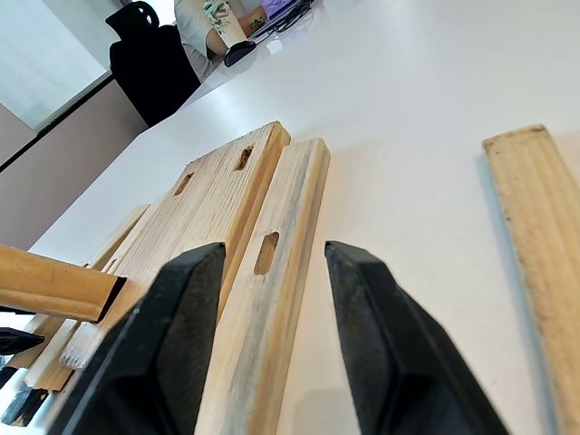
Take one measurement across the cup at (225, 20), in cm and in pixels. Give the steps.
Real size ≈ 7.0 cm
Edges: (214, 27), (234, 15)
Apparent size = √((234 − 214)² + (27 − 15)²) = 23 px
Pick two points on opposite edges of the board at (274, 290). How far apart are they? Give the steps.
Real size ≈ 3.7 cm
Edges: (234, 282), (300, 295)
Apparent size = √((300 − 234)² + (295 − 282)²) = 67 px
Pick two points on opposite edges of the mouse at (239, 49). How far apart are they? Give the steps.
Real size ≈ 9.4 cm
Edges: (223, 61), (252, 40)
Apparent size = √((252 − 223)² + (61 − 40)²) = 36 px
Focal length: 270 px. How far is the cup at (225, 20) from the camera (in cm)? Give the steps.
Distance = focal length × real size ÷ apparent size = 270 × 7.0 ÷ 23 = 82.2 cm
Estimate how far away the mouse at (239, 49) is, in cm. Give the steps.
Distance = focal length × real size ÷ apparent size = 270 × 9.4 ÷ 36 = 70.5 cm
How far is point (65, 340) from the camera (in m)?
0.209
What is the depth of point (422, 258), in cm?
11.8
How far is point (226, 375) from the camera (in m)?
0.114
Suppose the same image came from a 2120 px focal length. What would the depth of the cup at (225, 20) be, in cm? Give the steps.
Distance = focal length × real size ÷ apparent size = 2120 × 7.0 ÷ 23 = 645.2 cm
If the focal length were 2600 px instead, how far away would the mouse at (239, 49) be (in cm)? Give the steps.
Distance = focal length × real size ÷ apparent size = 2600 × 9.4 ÷ 36 = 678.9 cm
